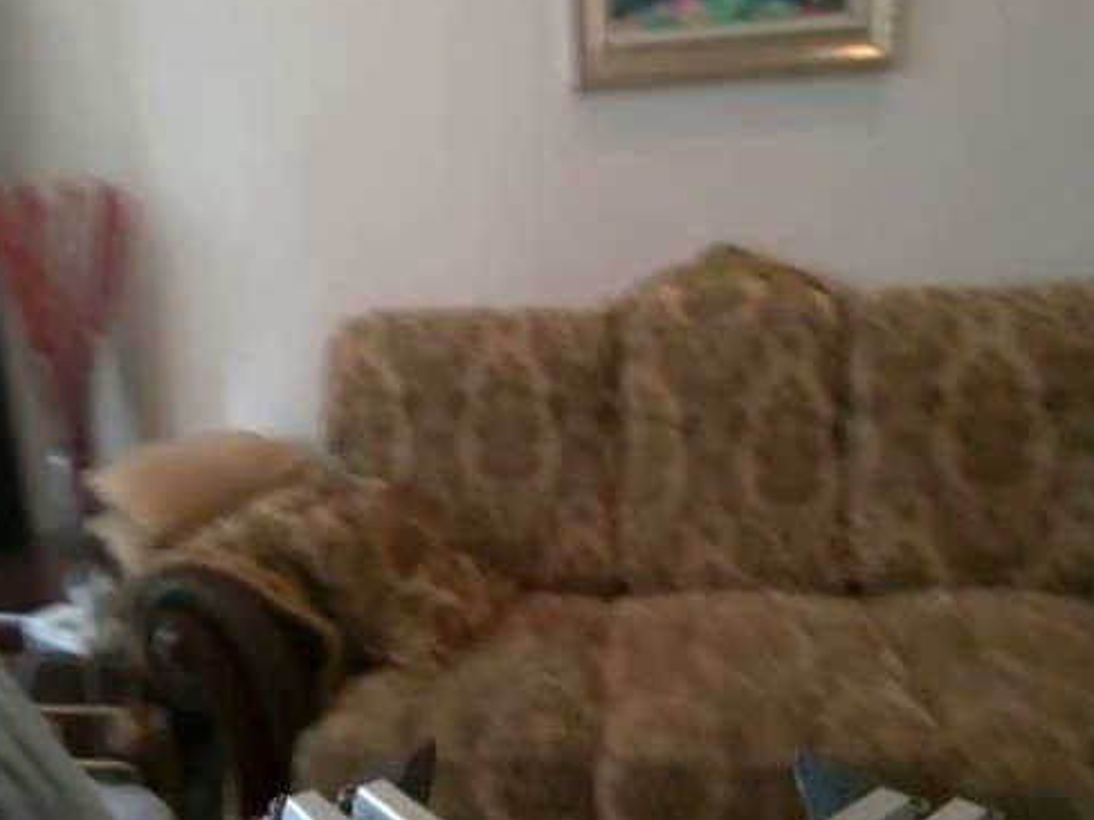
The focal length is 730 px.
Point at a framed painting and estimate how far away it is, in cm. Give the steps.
Location: (648, 25)
Edges: (578, 29), (895, 29)
Size in the image = 895 − 578 = 317 px
True size ≈ 79.1 cm
Distance = focal length × true size / size in the image = 730 × 79.1 / 317 = 182.2 cm
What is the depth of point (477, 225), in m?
2.031
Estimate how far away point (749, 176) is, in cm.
192.4
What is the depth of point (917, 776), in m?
1.116
